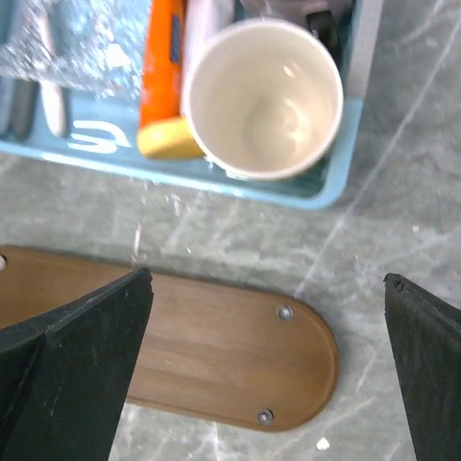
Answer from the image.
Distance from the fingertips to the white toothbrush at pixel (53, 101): 10.5 inches.
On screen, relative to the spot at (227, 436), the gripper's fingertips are higher.
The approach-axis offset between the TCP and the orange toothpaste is 7.9 inches.
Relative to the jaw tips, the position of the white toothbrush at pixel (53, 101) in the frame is higher.
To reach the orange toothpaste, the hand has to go left.
